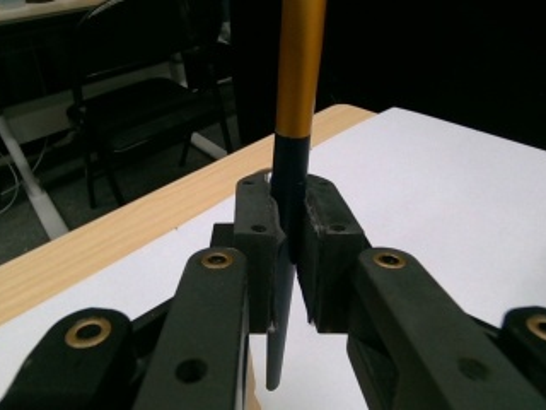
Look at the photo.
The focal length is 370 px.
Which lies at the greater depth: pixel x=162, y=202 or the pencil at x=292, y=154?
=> Pixel x=162, y=202 is farther.
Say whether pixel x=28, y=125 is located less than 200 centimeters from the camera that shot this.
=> Yes.
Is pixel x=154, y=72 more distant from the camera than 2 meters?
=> No.
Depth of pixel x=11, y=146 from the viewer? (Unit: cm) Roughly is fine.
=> About 129 centimeters.
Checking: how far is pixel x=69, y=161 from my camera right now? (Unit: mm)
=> 1729 millimeters.
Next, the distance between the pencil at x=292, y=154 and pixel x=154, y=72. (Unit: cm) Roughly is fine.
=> roughly 169 centimeters
